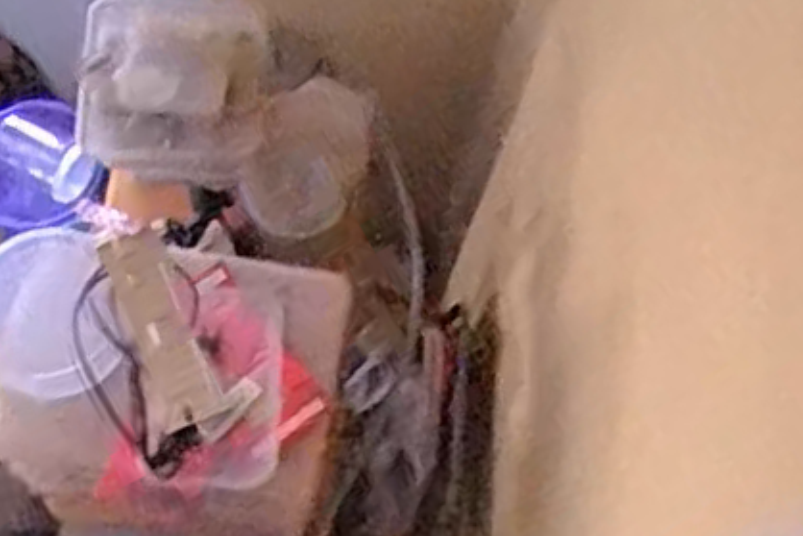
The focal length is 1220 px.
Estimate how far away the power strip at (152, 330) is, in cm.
111.7
